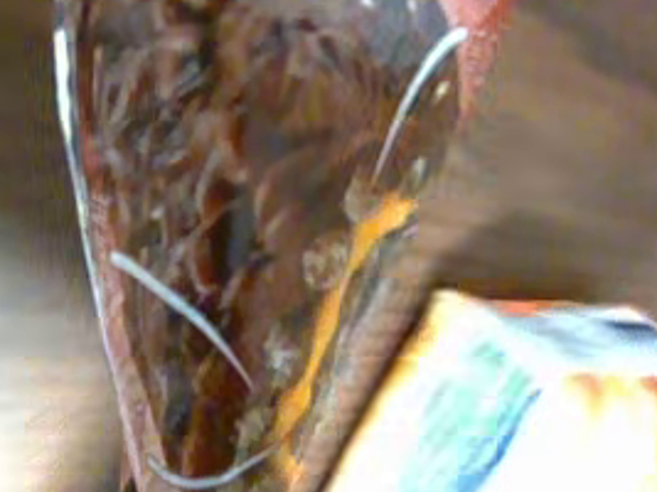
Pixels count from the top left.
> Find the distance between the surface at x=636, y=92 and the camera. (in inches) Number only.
5.7
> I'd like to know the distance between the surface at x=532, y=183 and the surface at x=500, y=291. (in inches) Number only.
0.9
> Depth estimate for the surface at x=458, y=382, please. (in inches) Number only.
5.5
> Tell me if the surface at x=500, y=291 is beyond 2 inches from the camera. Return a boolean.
true
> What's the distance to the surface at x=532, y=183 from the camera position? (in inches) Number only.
5.6
